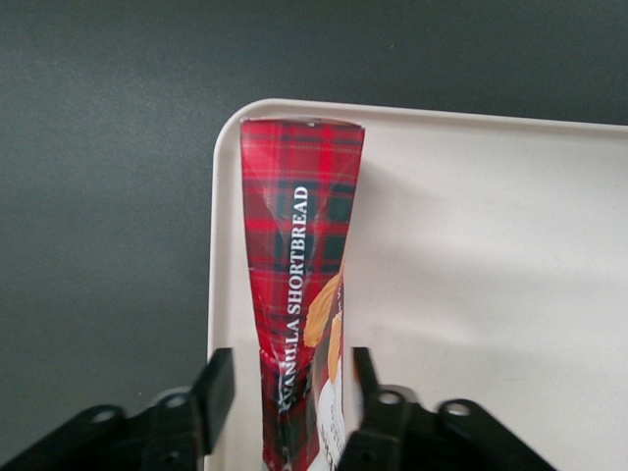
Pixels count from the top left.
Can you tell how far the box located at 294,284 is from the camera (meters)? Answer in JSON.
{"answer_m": 0.12}

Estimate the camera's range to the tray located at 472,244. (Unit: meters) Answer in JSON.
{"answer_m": 0.23}

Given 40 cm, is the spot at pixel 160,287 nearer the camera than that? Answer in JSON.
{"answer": true}

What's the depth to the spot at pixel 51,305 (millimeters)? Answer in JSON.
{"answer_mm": 233}

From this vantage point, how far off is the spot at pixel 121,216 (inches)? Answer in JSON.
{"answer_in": 9}

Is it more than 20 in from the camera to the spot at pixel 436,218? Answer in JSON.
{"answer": false}

